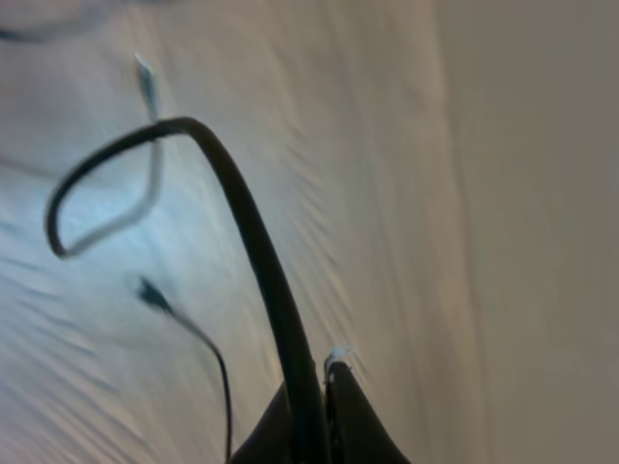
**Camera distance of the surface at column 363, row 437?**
60 millimeters, roughly.

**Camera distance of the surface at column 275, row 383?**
520 millimeters, roughly.

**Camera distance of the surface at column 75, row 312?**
381 millimeters, roughly.

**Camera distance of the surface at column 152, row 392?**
436 millimeters, roughly.

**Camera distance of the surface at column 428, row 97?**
573 millimeters, roughly.

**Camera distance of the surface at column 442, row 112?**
596 millimeters, roughly.

